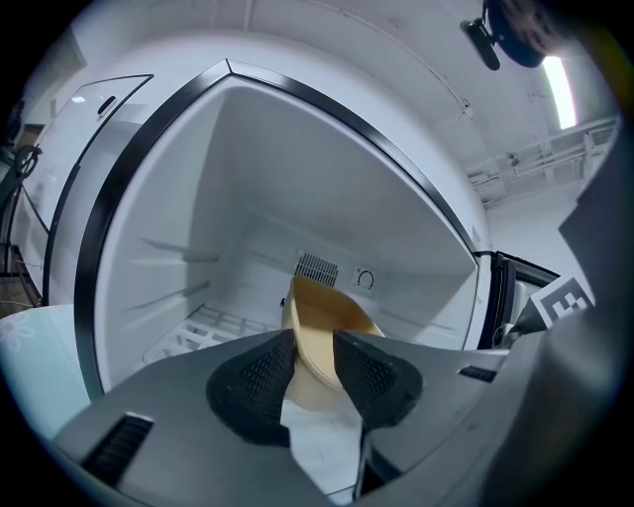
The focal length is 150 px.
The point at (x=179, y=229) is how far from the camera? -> 8.2 cm
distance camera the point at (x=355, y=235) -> 22.2 cm
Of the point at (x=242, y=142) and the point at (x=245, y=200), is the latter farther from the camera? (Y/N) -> Y
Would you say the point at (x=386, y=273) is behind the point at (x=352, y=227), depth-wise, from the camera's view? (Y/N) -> Y
